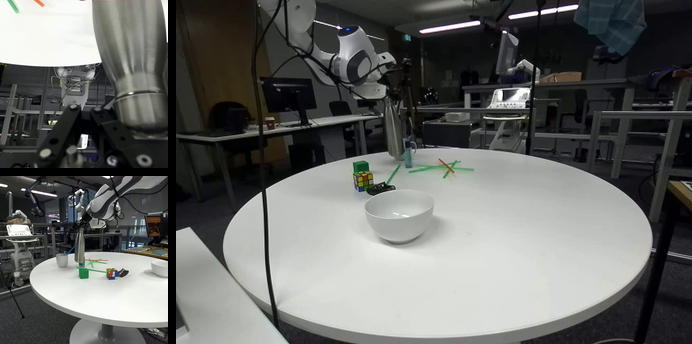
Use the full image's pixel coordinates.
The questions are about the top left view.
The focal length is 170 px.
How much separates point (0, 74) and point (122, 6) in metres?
1.037

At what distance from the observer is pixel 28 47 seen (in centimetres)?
64.6

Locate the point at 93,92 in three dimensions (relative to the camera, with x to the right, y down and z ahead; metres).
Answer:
(0.232, 0.216, 4.192)

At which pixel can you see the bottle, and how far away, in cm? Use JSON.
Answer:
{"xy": [130, 42], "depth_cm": 12.0}

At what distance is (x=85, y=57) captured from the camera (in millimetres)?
686

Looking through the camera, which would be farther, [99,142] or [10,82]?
[10,82]

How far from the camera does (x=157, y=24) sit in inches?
4.87

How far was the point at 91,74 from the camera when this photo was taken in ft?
9.395

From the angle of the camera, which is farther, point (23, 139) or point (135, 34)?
point (23, 139)

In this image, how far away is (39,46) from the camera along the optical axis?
2.065 feet

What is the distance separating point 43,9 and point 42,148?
1.486 feet

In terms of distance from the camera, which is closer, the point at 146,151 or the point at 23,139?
the point at 146,151

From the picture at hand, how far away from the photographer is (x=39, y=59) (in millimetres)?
726

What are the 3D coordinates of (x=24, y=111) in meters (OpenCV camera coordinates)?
(-1.617, 0.742, 4.811)

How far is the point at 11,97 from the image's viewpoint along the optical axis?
170.75 inches

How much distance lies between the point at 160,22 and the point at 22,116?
5.266 metres

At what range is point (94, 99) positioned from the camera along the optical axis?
466.0 cm

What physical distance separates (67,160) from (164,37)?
4.32 inches
